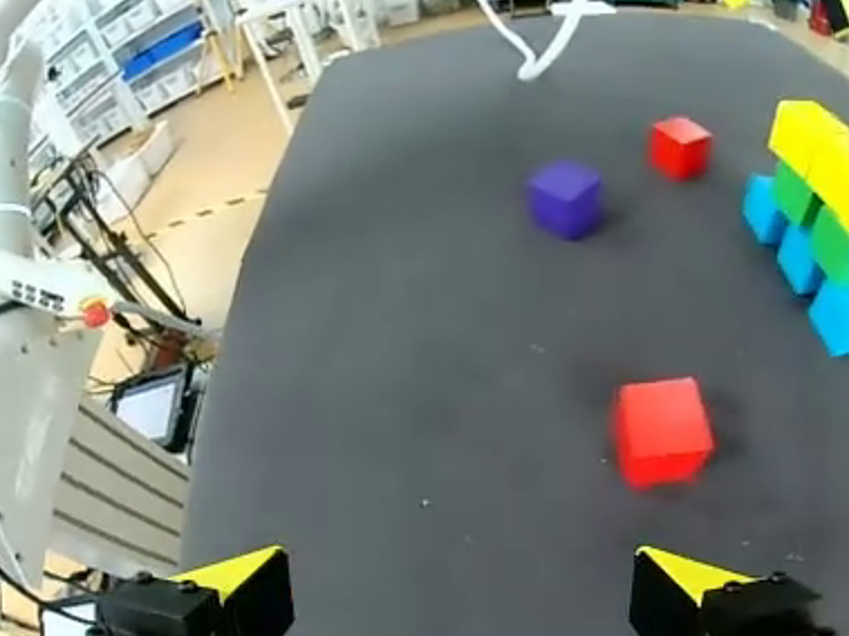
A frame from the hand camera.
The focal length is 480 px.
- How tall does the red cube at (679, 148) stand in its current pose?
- about 2.8 centimetres
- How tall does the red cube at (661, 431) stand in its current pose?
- about 3.1 centimetres
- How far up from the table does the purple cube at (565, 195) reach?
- about 2.9 centimetres
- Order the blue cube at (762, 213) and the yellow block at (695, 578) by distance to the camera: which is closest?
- the yellow block
